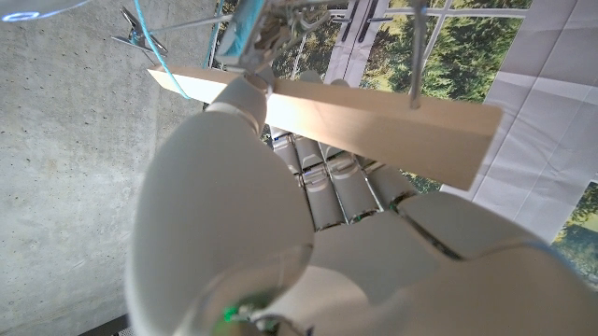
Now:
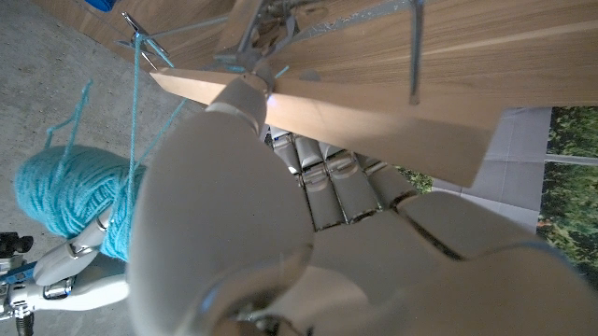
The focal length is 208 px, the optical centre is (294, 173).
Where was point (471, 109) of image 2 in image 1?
moved
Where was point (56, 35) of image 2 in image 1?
out of view
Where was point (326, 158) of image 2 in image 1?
moved
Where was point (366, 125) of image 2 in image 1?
moved
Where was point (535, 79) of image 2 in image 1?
out of view
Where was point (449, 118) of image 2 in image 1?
moved
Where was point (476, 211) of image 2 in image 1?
on the gripper
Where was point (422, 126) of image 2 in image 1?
moved
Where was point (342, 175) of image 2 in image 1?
moved
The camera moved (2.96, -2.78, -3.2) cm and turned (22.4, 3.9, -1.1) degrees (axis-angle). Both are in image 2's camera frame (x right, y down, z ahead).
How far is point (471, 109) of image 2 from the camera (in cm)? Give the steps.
Match in image 1: it moved, so can't triangulate
Depth ≈ 7.2 cm
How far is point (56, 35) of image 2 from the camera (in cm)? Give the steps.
Match in image 1: out of view, so can't triangulate
Depth ≈ 69.0 cm
